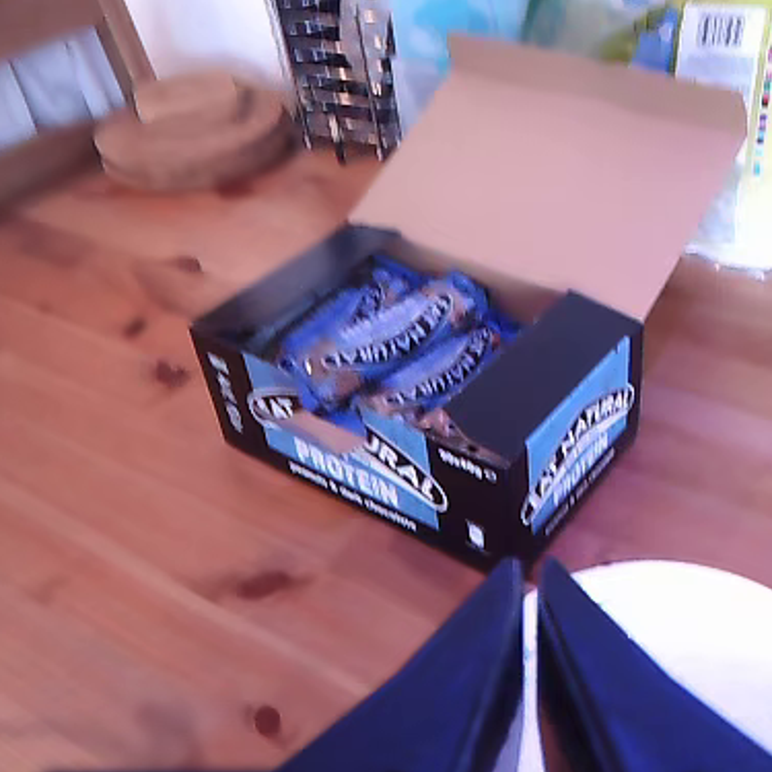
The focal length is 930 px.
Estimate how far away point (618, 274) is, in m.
0.549
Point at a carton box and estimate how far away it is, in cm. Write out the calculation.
Pixel: (556, 180)
Opposite edges: (353, 505), (569, 57)
Size in pixels = √((569 − 353)² + (505 − 57)²) = 497 px
Physical size ≈ 32.8 cm
Depth = focal length × physical size / size in pixels = 930 × 32.8 / 497 = 61.4 cm
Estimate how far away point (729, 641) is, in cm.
44.4
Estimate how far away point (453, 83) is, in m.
0.675
